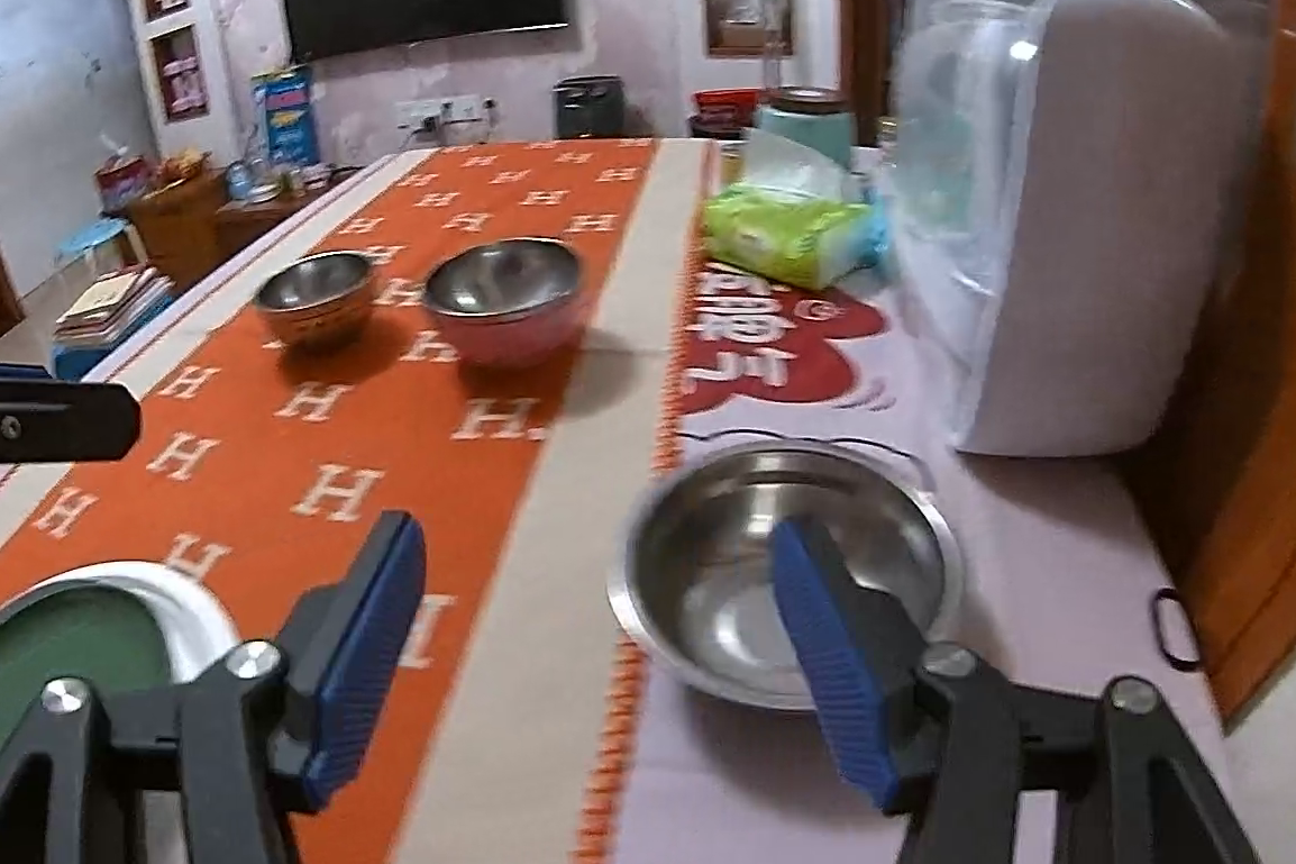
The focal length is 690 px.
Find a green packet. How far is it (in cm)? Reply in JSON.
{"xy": [785, 236], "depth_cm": 56.9}
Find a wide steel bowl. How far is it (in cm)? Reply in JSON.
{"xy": [498, 282], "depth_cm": 52.0}
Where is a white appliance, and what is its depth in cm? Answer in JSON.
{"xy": [1073, 109], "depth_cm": 24.2}
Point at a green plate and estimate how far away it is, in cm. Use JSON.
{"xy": [92, 631], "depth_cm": 25.7}
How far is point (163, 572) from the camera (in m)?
0.31
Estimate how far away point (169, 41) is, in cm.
228.3
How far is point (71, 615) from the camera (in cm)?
26.4
